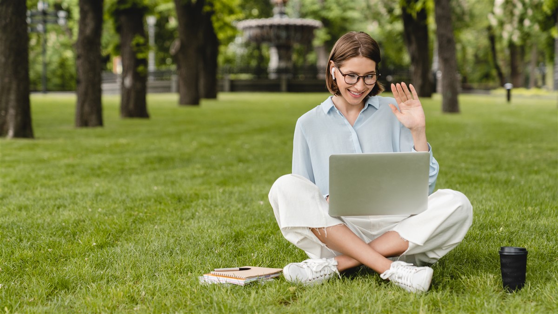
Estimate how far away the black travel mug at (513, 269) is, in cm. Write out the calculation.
Endpoints: (511, 246), (511, 291)
Real span ≈ 24.9 cm
Apparent span = 291 - 246 = 45 px
Focal length ≈ 630 px
Depth = focal length · real span / apparent span = 630 · 24.9 / 45 = 348.6 cm
